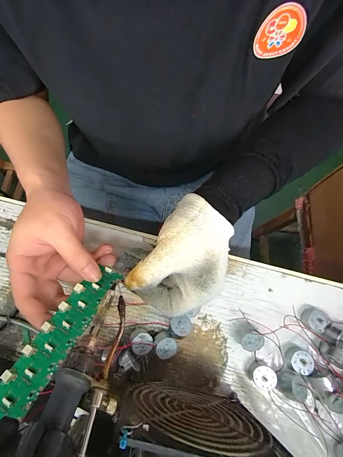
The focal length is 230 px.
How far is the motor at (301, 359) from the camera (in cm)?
24.4
